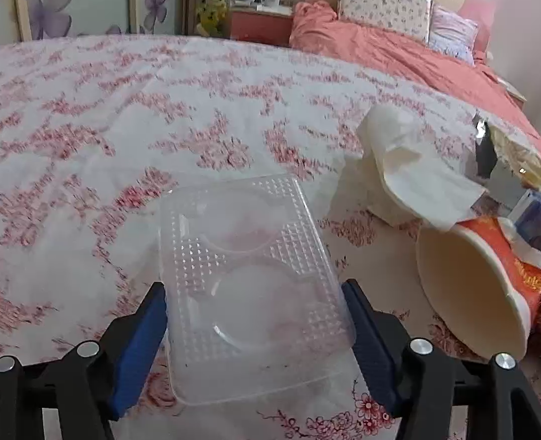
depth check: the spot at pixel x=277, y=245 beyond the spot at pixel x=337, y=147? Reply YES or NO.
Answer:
NO
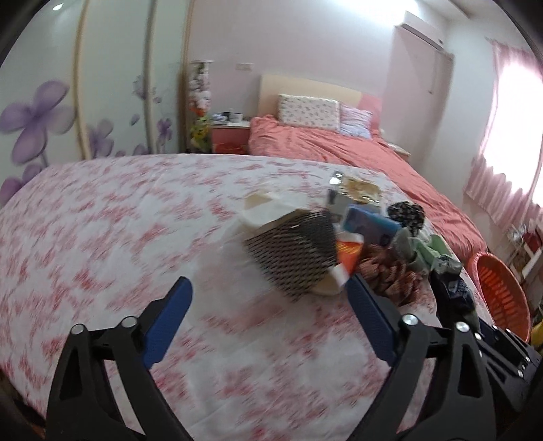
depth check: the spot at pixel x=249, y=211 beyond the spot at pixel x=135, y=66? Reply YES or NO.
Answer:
NO
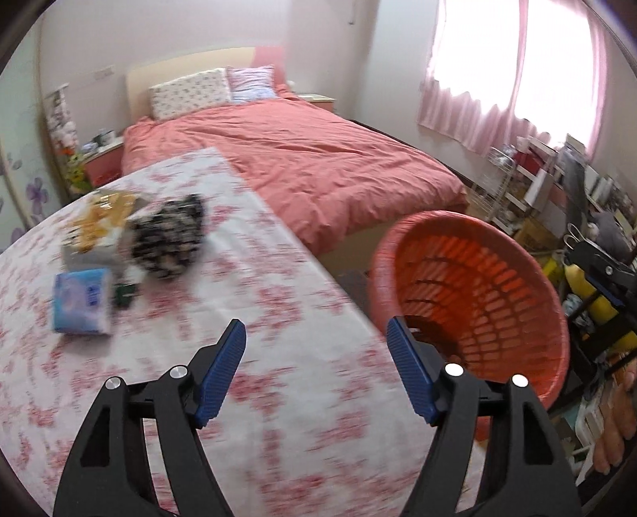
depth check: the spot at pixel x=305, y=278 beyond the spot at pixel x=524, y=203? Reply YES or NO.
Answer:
NO
